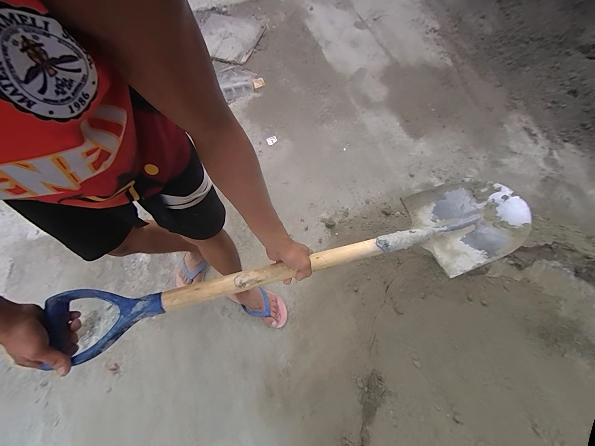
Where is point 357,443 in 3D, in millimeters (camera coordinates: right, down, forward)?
(187, 691, 799)

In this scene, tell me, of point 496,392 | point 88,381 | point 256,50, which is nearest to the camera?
point 496,392

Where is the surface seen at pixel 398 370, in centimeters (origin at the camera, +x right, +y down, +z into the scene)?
(32.7, 47.6, 82.7)

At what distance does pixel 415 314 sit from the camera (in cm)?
87.4

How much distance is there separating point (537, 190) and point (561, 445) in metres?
1.048

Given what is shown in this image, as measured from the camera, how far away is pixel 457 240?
25.22 inches

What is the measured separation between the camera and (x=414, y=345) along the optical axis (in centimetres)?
82.5

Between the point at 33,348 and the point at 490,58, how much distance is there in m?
2.544

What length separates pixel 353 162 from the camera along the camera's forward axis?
1.331m

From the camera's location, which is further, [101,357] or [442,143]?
[442,143]

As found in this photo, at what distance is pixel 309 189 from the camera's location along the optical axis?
1.263 m

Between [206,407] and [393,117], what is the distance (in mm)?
1614

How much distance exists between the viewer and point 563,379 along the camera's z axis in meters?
0.789

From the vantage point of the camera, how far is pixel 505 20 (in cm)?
188.1

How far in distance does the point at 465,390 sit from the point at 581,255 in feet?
2.243

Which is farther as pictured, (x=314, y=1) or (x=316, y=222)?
(x=314, y=1)

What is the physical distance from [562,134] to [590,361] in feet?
4.001

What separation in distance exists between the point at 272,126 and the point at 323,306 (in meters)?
1.045

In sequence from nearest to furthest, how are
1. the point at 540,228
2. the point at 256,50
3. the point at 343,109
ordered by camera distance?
the point at 540,228 → the point at 343,109 → the point at 256,50

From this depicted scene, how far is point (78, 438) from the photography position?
85.2 centimetres

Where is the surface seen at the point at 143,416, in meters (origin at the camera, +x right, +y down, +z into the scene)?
(-0.519, 0.653, 0.862)

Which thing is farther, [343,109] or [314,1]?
[314,1]

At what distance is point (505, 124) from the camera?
146.3cm
